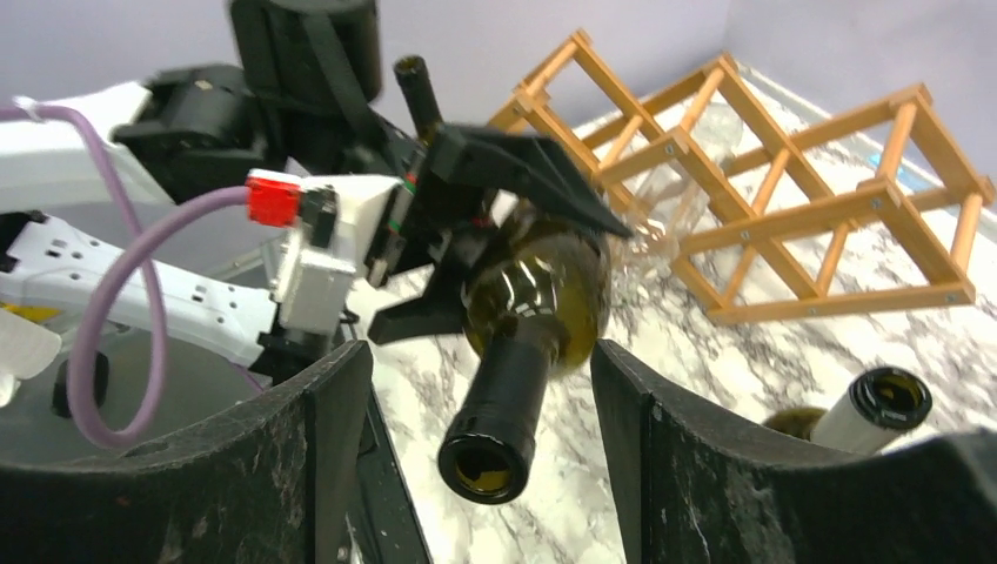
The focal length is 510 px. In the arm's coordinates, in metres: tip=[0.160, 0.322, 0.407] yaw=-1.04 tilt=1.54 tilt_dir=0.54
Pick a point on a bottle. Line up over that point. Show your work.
Bottle: pixel (537, 284)
Spot straight below the gripper: (497, 388)
Gap right in the picture ≈ 0.013 m
Gap up in the picture ≈ 0.066 m
Picture right, in the arm's axes = (cos(yaw), sin(yaw)) = (cos(-1.04), sin(-1.04)) = (0.506, -0.862)
Picture up, in the arm's axes = (-sin(yaw), cos(yaw)) = (0.862, 0.506)
Move = gap right × picture right + gap up × picture up = 0.013 × (0.506, -0.862) + 0.066 × (0.862, 0.506) = (0.063, 0.022) m
New position = tip + move = (0.160, 0.322) + (0.063, 0.022) = (0.223, 0.344) m
Distance to move = √(0.063² + 0.022²) = 0.067 m
Lined up before moving (within 0.02 m)? 0.067 ≥ 0.02, so no
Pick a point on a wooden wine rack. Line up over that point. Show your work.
Wooden wine rack: pixel (753, 229)
Spot straight below the gripper: (497, 388)
Gap right in the picture ≈ 0.191 m
Gap up in the picture ≈ 0.232 m
Picture right, in the arm's axes = (cos(yaw), sin(yaw)) = (cos(-1.04), sin(-1.04)) = (0.506, -0.862)
Picture up, in the arm's axes = (-sin(yaw), cos(yaw)) = (0.862, 0.506)
Move = gap right × picture right + gap up × picture up = 0.191 × (0.506, -0.862) + 0.232 × (0.862, 0.506) = (0.297, -0.047) m
New position = tip + move = (0.160, 0.322) + (0.297, -0.047) = (0.457, 0.275) m
Distance to move = √(0.297² + (-0.047)²) = 0.301 m
Lined up before moving (within 0.02 m)? 0.301 ≥ 0.02, so no
